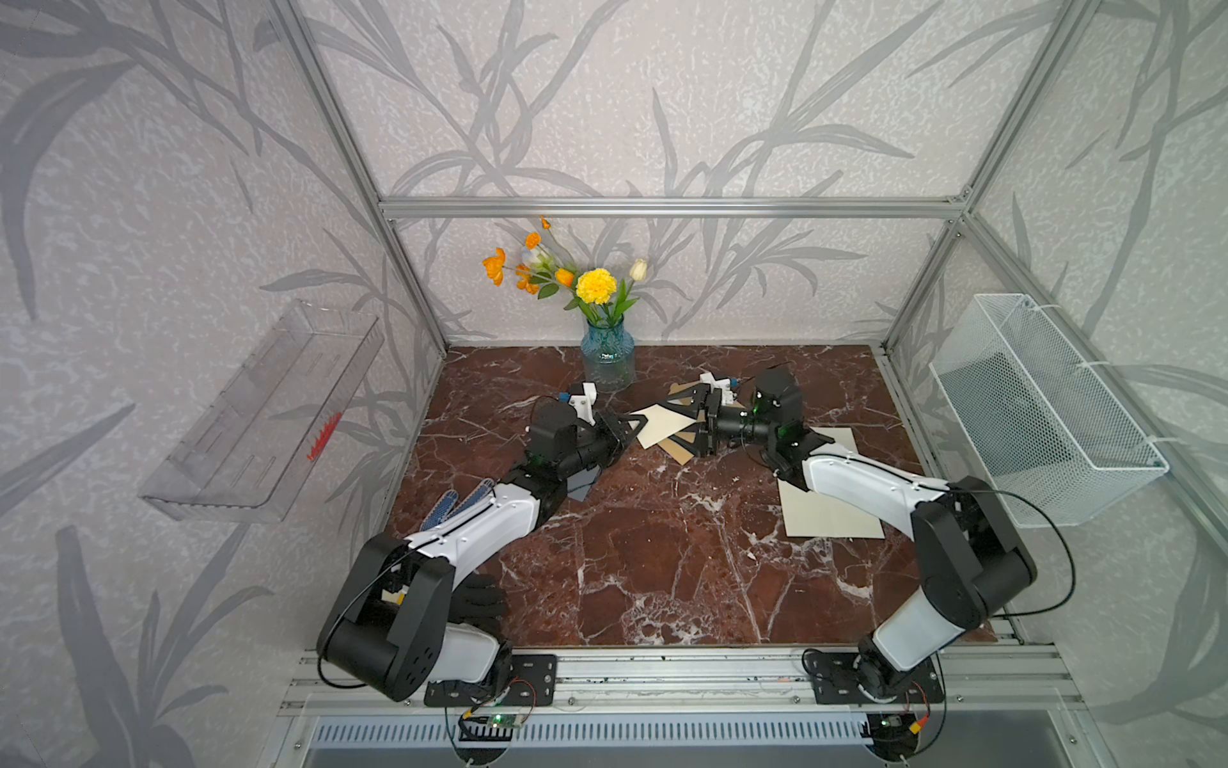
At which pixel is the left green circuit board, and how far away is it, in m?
(516, 719), 0.714 m
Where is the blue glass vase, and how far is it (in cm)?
(608, 353), 105.4 cm
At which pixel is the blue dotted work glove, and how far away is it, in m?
(448, 498), 0.950 m
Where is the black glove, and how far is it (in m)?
(478, 601), 0.822 m
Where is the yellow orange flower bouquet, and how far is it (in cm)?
(596, 292), 89.2 cm
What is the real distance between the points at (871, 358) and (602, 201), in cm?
77.5
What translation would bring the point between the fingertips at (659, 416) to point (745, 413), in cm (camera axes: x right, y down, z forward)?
13.4, -1.0, -5.2
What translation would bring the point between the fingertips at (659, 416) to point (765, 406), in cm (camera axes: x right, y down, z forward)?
15.2, -2.3, -10.9
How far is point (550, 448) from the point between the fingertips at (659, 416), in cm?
21.2
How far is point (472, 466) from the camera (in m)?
1.010
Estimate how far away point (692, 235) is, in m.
1.041
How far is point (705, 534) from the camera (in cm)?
91.2
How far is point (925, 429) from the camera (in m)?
1.121
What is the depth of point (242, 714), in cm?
66.7
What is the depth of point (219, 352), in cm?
63.3
